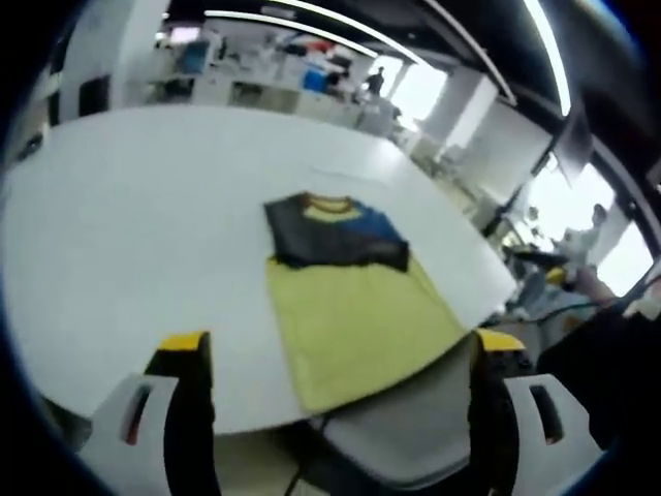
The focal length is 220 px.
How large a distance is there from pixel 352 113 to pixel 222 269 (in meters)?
2.66

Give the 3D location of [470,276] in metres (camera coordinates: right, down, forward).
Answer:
(0.403, 0.104, 0.580)

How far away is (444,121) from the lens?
3.72 metres

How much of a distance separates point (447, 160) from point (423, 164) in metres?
0.48

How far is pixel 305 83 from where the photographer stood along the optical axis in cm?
204.5

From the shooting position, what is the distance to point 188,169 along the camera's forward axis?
42.9 centimetres

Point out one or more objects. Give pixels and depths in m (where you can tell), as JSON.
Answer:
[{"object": "plain white table", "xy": [124, 238]}, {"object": "short-sleeved cloth garment", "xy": [346, 284], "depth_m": 0.388}]

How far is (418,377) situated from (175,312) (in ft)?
1.29

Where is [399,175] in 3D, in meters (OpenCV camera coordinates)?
(0.272, -0.300, 0.928)

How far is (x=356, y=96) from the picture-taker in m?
2.43

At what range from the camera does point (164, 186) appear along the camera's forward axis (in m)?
0.36

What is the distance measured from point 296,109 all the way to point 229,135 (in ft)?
6.09

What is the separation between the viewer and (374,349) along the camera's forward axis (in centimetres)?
31.5

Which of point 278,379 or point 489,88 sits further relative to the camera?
point 489,88

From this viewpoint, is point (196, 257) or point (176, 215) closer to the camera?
point (196, 257)

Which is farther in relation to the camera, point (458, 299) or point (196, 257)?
point (458, 299)

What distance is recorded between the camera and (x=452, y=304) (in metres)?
0.46

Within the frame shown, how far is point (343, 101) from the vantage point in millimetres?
2240
